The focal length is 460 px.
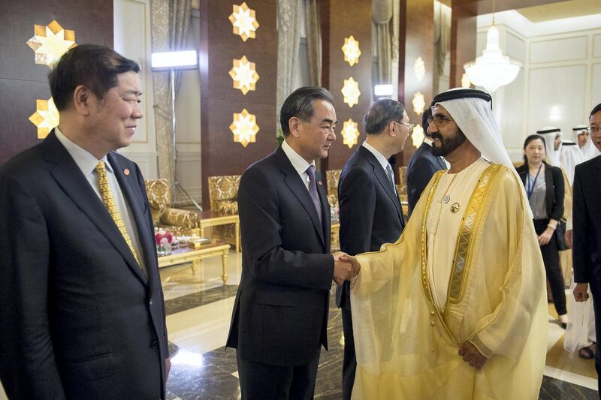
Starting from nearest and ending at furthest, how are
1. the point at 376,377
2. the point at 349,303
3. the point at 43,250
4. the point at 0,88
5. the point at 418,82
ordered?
1. the point at 43,250
2. the point at 376,377
3. the point at 349,303
4. the point at 0,88
5. the point at 418,82

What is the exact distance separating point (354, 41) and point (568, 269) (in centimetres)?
529

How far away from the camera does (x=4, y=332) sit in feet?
3.44

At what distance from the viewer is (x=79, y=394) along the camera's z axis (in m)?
1.13

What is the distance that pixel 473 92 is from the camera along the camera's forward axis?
170 centimetres

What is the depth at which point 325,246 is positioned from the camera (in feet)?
5.58

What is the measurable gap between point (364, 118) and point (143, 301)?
5.26ft

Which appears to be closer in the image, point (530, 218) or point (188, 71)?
point (530, 218)

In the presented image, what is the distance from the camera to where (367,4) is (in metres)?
8.39

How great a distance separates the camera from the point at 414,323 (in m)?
1.80

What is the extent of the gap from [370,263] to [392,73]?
33.2 feet

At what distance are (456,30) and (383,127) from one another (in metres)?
8.58

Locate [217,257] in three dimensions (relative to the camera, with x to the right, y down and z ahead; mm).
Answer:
(-1044, 727, 5824)

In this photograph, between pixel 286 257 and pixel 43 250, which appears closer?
pixel 43 250

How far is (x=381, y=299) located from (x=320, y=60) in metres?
7.98

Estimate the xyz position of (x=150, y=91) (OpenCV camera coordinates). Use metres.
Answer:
(-2.31, -1.68, 7.12)

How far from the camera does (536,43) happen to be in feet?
39.5

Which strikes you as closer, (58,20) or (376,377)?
(376,377)

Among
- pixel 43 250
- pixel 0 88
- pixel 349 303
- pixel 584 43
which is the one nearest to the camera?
pixel 43 250

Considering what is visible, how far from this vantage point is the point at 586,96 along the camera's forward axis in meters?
11.6

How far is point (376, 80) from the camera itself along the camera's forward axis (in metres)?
11.0

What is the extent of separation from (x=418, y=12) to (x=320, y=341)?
902cm

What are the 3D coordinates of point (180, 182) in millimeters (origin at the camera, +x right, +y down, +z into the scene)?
(-1996, -288, 7715)
